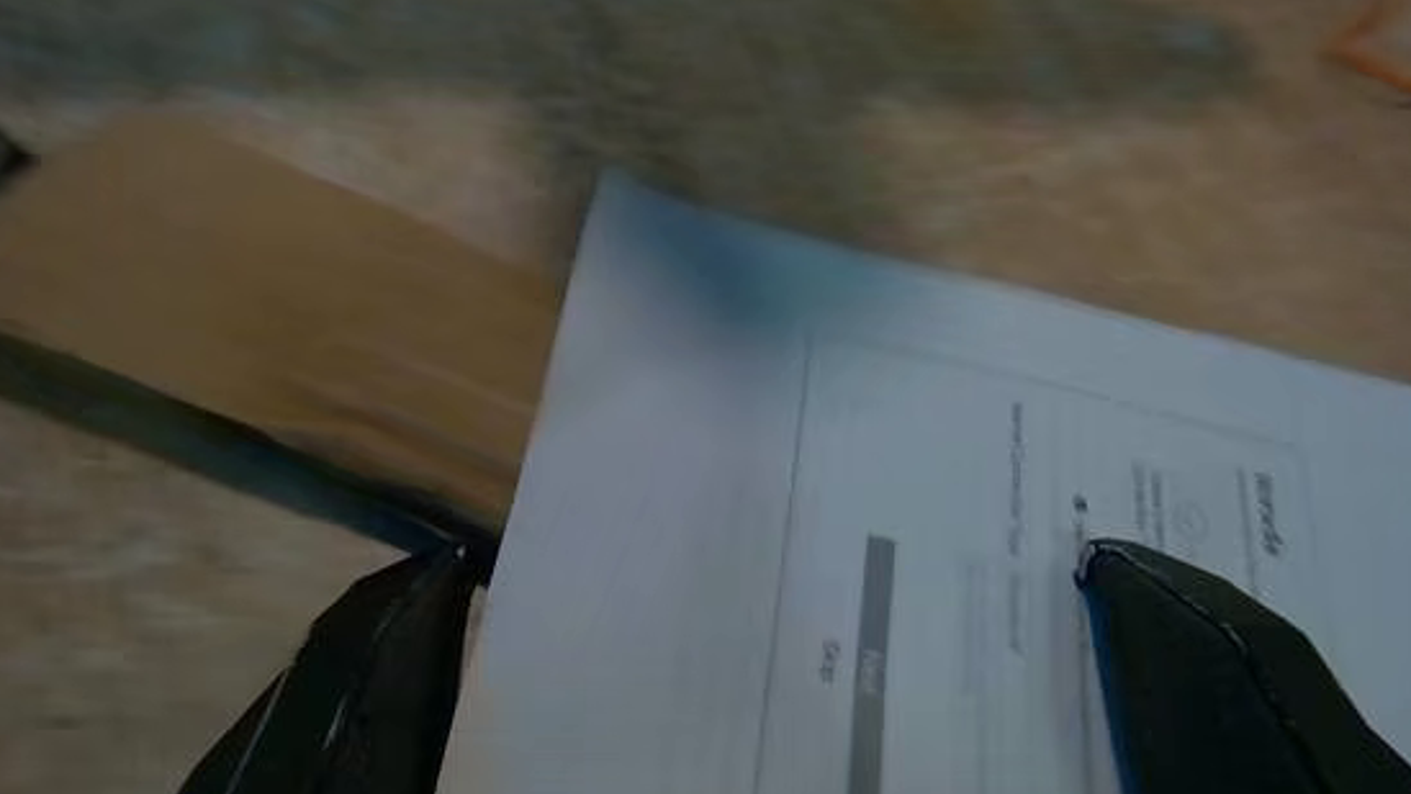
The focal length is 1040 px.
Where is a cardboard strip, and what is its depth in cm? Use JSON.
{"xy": [214, 317], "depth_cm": 11.4}
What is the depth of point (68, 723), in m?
0.096
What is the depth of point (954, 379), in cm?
12.3
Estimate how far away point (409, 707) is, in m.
0.086
